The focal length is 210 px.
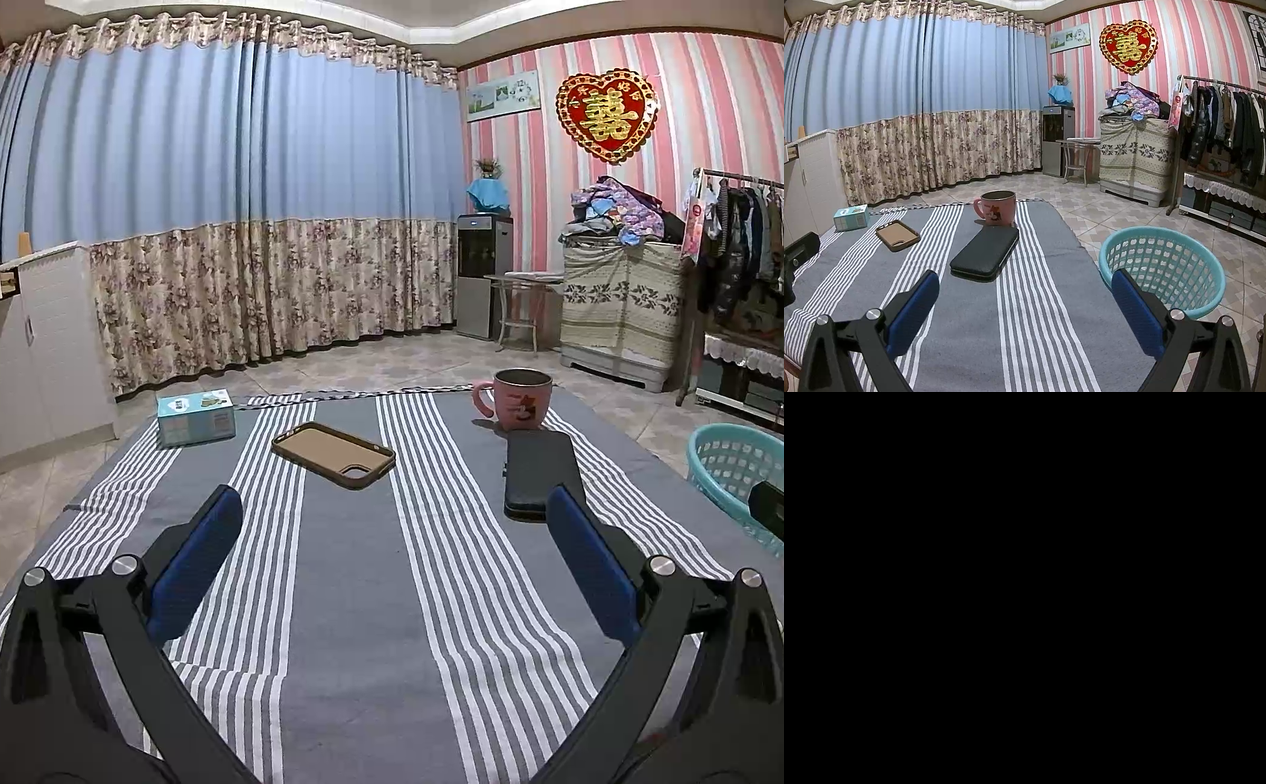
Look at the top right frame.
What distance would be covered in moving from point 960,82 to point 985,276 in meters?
2.615

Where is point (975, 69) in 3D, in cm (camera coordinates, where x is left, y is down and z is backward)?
(62.7, -164.2, -233.7)

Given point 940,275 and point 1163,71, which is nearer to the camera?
point 940,275

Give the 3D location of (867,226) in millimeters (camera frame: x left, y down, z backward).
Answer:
(442, 78, -469)

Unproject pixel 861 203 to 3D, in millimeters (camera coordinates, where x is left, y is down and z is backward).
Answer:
(1820, 45, -1844)

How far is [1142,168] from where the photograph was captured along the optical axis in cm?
182.1

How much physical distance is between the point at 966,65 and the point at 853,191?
6.597 feet

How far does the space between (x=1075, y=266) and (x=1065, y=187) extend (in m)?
2.213

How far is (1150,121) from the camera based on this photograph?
1644mm

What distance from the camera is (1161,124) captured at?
1.570m

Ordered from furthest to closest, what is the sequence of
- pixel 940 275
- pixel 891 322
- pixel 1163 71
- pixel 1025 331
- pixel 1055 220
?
pixel 1163 71, pixel 1055 220, pixel 940 275, pixel 1025 331, pixel 891 322

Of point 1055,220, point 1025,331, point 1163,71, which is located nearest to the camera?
point 1025,331

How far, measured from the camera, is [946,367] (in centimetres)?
14.9

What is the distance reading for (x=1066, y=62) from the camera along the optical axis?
2695 millimetres

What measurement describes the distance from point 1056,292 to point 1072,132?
2890 mm

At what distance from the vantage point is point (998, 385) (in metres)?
0.135

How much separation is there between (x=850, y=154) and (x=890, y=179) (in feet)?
1.904

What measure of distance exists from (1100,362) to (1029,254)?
9.04 inches

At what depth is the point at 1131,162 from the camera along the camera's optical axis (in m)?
1.904

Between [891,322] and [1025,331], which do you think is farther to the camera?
[1025,331]

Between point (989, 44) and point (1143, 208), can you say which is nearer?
point (1143, 208)

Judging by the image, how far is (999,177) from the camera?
296.9 centimetres

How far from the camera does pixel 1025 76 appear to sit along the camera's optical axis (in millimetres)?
2755
